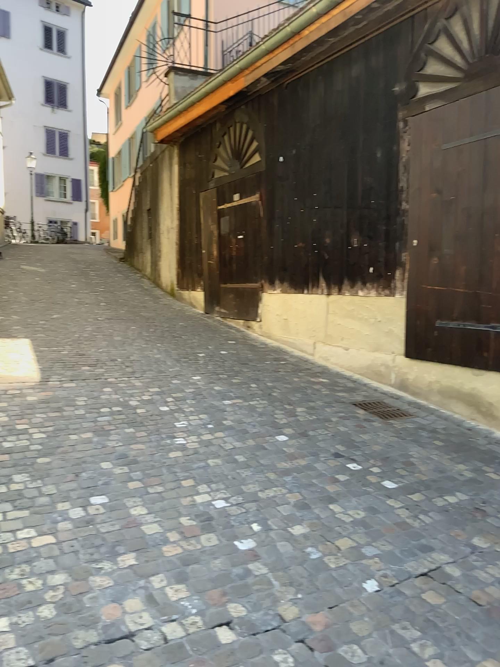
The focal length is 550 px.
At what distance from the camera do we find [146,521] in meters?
2.92

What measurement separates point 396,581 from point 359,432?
1.94 m

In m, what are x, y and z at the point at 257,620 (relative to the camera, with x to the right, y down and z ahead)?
(0.03, 1.17, 2.24)

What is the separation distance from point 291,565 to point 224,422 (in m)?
1.91

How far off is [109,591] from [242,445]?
5.83ft

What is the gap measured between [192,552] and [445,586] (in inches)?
46.8

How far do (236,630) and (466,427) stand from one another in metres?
3.28

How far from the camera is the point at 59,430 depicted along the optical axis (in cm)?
402

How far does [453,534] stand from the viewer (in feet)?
9.90

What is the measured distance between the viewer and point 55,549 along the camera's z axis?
2617mm

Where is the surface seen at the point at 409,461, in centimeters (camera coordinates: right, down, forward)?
(113, 93, 397)

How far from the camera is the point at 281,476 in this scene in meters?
3.58

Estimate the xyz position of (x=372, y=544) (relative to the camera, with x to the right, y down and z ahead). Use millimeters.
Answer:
(625, 1096, 2857)

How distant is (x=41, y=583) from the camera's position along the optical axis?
237cm

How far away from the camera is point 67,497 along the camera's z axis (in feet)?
10.2

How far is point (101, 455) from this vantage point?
365 cm

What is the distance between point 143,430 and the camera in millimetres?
4145
